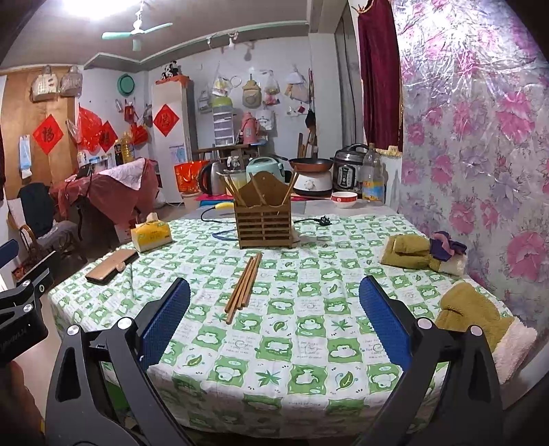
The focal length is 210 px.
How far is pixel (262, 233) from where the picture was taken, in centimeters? 55.1 cm.
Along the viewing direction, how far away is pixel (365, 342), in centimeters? 23.2 cm.
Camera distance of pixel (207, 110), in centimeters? 246.7 cm.
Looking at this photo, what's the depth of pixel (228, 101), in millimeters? 2129 mm.
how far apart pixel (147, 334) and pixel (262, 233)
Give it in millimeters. 490 mm.
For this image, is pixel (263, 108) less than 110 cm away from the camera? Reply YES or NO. NO.
